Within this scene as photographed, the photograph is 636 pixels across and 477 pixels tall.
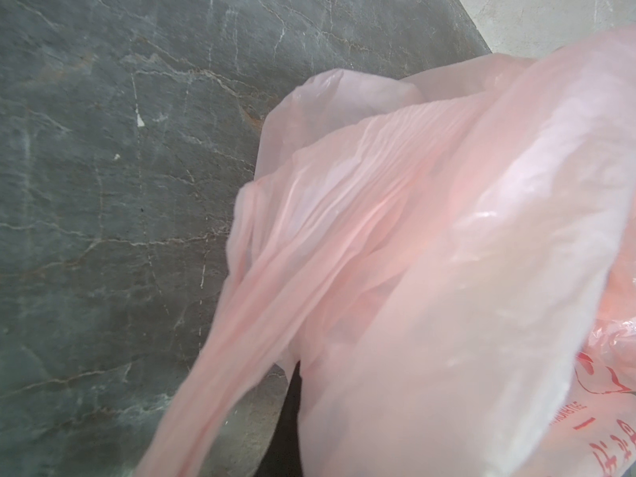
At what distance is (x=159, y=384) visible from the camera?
103 mm

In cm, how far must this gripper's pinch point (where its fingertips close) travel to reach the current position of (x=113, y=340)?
7.2

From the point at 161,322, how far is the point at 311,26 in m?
0.17

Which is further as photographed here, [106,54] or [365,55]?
[365,55]

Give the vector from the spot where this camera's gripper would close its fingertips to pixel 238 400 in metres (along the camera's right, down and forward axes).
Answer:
(-0.032, 0.019, 0.023)

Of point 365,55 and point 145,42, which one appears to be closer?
point 145,42

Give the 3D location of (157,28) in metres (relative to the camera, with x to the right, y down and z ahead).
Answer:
(-0.070, -0.086, 0.112)

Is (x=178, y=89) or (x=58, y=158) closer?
(x=58, y=158)

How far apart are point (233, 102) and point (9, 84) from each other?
76mm

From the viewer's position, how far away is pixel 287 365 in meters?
0.11

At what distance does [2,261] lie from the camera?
8.2 centimetres

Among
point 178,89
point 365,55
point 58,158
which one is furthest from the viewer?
point 365,55

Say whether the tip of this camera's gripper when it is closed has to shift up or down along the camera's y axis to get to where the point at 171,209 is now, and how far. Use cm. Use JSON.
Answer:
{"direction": "up", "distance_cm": 5.8}

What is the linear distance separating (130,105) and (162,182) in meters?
0.03

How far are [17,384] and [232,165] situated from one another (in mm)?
101

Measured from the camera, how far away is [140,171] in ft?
0.34

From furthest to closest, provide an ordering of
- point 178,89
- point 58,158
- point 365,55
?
point 365,55, point 178,89, point 58,158

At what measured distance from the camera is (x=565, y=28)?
318 millimetres

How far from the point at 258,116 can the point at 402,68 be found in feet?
0.47

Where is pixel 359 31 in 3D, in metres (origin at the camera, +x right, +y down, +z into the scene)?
(0.030, -0.139, 0.187)

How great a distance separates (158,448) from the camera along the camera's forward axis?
0.333 feet

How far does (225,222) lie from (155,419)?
0.248 ft

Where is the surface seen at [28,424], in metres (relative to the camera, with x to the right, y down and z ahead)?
(-0.090, 0.054, 0.083)

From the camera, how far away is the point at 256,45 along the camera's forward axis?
13.9cm

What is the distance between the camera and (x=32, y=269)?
0.09 m

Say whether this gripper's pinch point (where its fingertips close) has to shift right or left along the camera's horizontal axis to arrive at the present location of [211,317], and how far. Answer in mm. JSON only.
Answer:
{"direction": "left", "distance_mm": 44}

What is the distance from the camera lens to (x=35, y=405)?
0.277 feet
